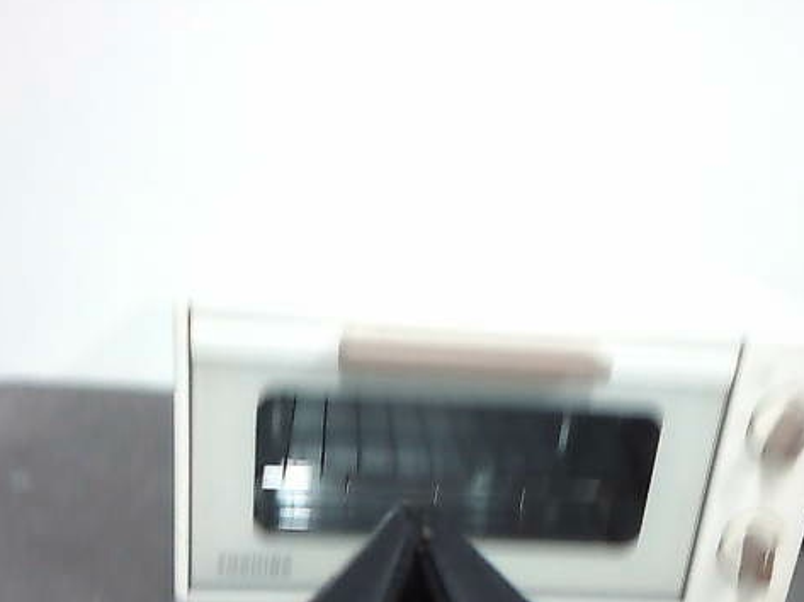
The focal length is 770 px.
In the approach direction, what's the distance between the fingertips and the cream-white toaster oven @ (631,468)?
28.0 centimetres
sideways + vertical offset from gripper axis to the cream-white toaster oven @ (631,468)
right by 11.9 centimetres, then down by 13.1 centimetres
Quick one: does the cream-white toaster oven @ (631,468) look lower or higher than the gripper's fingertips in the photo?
higher
